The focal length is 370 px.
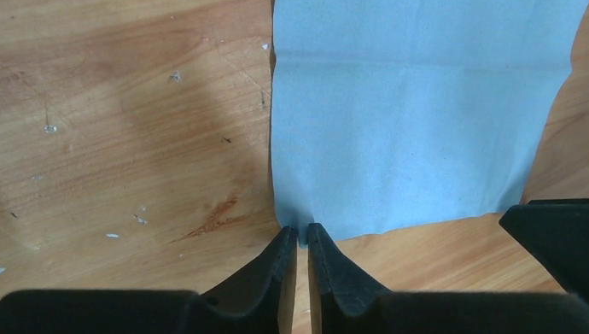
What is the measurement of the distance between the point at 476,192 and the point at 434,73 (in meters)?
0.069

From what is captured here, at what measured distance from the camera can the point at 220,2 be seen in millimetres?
112

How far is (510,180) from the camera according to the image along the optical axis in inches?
7.23

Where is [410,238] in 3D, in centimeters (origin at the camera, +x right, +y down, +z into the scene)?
(5.6, 3.5, 17.7)

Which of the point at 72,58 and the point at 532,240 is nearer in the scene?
the point at 72,58

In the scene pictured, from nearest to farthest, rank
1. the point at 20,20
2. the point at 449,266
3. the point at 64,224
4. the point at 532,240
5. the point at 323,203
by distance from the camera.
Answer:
the point at 20,20, the point at 64,224, the point at 323,203, the point at 532,240, the point at 449,266

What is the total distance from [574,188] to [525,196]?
3.9cm

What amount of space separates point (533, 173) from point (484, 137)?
4.9 cm

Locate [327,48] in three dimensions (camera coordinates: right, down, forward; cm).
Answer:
(1.1, -4.1, 12.8)

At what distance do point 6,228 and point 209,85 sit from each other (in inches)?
3.07

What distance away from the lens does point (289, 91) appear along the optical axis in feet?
0.424

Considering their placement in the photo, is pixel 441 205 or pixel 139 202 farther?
pixel 441 205

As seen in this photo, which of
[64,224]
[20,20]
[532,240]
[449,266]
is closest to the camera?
[20,20]

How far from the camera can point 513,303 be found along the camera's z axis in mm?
32

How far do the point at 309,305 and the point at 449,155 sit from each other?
9.5 centimetres

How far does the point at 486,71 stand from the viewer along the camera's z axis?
153 millimetres

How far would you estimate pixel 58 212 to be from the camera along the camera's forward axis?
0.119 meters

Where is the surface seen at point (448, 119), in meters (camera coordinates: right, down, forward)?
(0.065, -0.020, 0.156)

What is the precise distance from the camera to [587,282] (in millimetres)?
151

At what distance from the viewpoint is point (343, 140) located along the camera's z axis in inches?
5.61

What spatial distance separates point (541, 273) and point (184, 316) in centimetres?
26.6

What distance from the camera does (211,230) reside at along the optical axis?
0.139 meters
